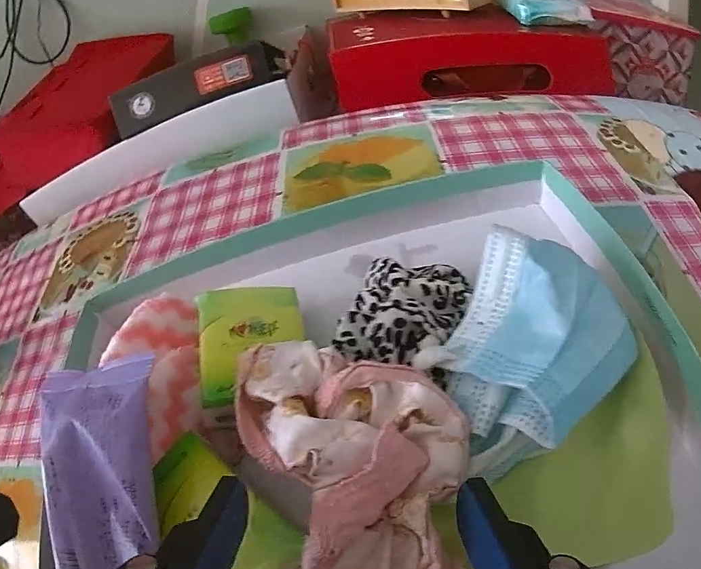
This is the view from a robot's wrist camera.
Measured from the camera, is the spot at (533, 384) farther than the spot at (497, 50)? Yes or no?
no
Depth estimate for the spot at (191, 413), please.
15.5 cm
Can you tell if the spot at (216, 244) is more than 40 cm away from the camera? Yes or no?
no
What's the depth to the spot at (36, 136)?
39.7 cm
